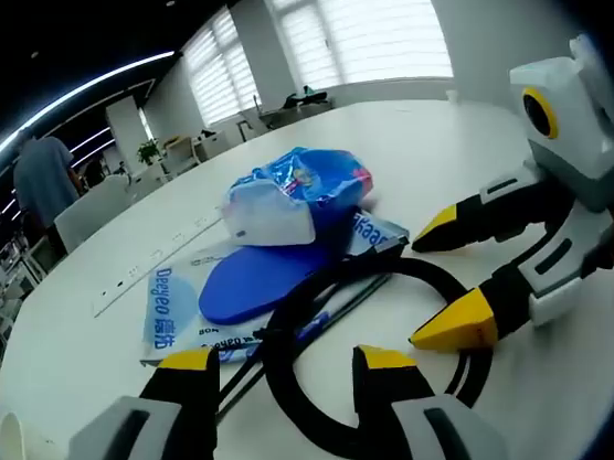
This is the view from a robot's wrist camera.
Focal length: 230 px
> Depth-wise, which is further back, the spot at pixel (339, 205) or the spot at pixel (467, 139)? Answer in JSON.
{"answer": "spot at pixel (467, 139)"}
> Depth-wise, which is further back, the spot at pixel (256, 402) or the spot at pixel (200, 162)? Answer in JSON.
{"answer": "spot at pixel (200, 162)"}
> Depth-wise, which is further back, the spot at pixel (395, 284) or the spot at pixel (194, 66)? Answer in JSON.
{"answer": "spot at pixel (194, 66)"}
> Looking at this photo, what's the depth of the spot at pixel (107, 162)? Measure in cm. Answer in JSON.
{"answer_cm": 388.9}
> I'm wondering how far the spot at pixel (339, 205) is from the spot at pixel (467, 139). Measure in cm. Answer in JSON.
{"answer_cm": 44.3}
> Roughly how far is the spot at pixel (107, 162) from the spot at pixel (194, 66) in the actual scene? Measure in cm. Answer in JSON.
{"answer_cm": 310.6}
